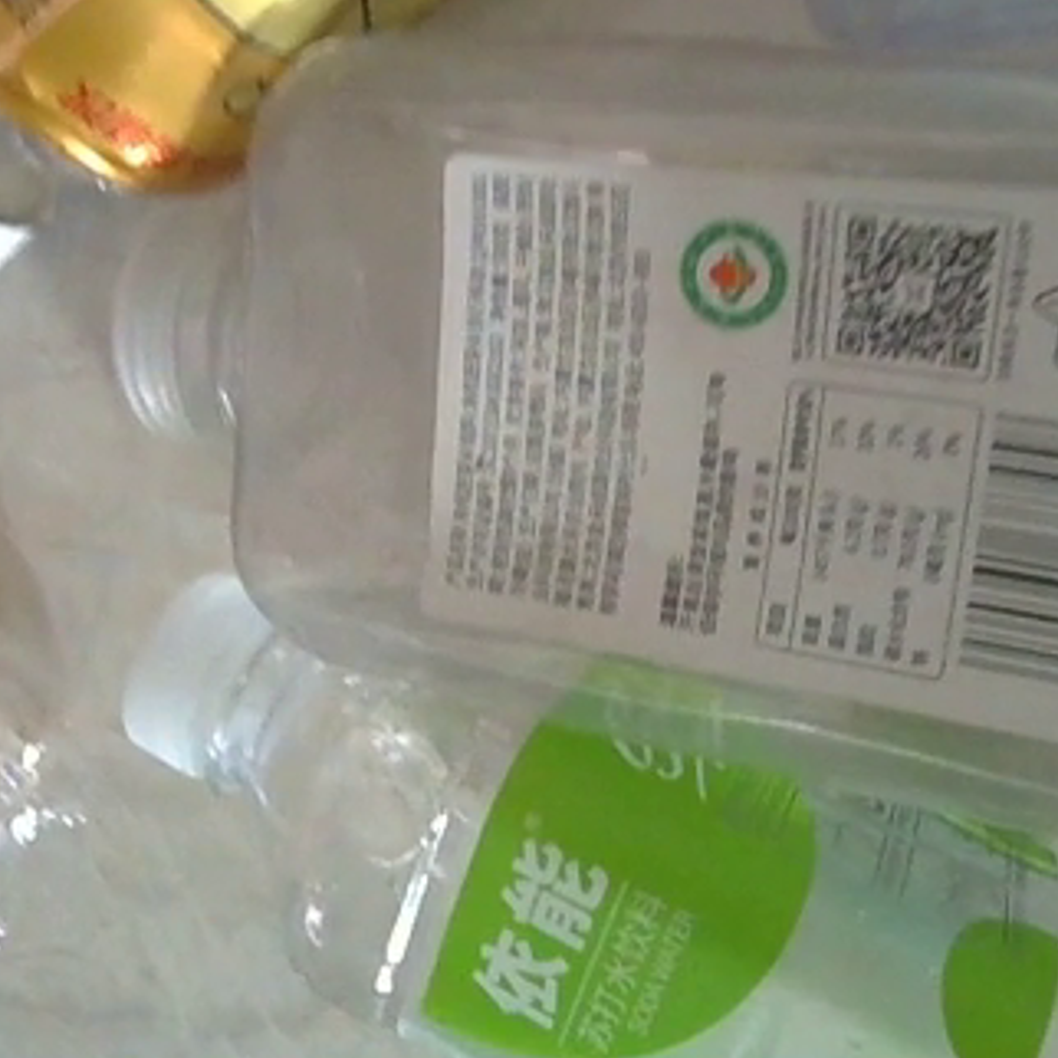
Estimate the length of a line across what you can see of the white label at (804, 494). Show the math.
Real size: about 5.9 cm
Endpoints: (793, 688), (823, 180)
Size in the image = sqrt((823 - 793)^2 + (688 - 180)^2) = 509 px
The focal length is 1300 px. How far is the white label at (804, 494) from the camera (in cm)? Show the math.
Depth = focal length * real size / size in the image = 1300 * 5.9 / 509 = 15.1 cm
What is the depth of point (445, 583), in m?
0.170
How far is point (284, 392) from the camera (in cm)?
17.5
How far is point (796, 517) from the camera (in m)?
0.151
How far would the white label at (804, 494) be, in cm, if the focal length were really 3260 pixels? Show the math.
Depth = focal length * real size / size in the image = 3260 * 5.9 / 509 = 37.8 cm
